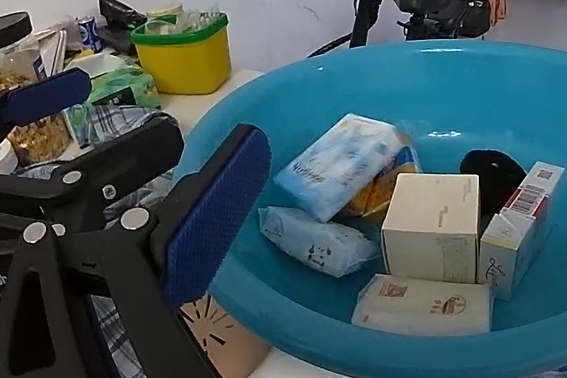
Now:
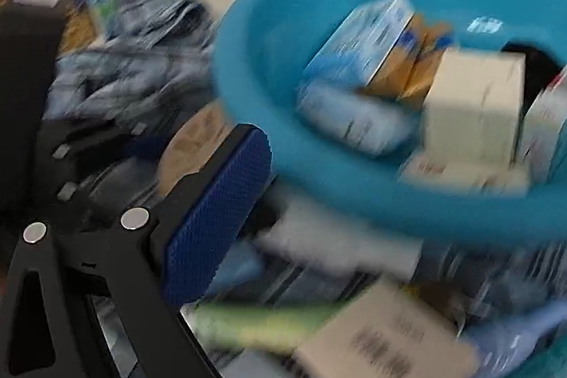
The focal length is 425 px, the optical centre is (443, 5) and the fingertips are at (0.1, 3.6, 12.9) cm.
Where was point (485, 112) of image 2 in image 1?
[443, 234]
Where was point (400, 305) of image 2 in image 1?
out of view
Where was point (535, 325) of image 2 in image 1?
out of view
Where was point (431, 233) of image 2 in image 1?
out of view
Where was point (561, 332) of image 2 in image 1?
out of view
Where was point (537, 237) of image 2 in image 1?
[500, 376]
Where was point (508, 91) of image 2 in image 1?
[465, 212]
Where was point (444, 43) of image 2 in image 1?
[403, 158]
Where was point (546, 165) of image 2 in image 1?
[508, 282]
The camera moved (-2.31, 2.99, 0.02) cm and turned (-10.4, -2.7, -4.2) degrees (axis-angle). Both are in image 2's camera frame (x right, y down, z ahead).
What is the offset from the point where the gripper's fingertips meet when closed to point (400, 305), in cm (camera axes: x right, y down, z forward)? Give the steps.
Match in image 1: out of view, so can't triangulate
Depth by eye ≈ 13.1 cm
Right of the camera ≈ -1.6 cm
Down from the camera ≈ 11.4 cm
Offset = (right, down, depth) - fingertips = (-1.6, 11.4, 13.1) - (0.1, 3.6, 12.9) = (-1.7, 7.8, 0.2) cm
Would the fingertips close on that exact spot? no
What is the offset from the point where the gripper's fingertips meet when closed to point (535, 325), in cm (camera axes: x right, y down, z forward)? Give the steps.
Match in image 1: out of view, so can't triangulate
Depth by eye ≈ 15.6 cm
Right of the camera ≈ 4.4 cm
Down from the camera ≈ 15.2 cm
Offset = (right, down, depth) - fingertips = (4.4, 15.2, 15.6) - (0.1, 3.6, 12.9) = (4.3, 11.6, 2.7) cm
Would the fingertips close on that exact spot? no
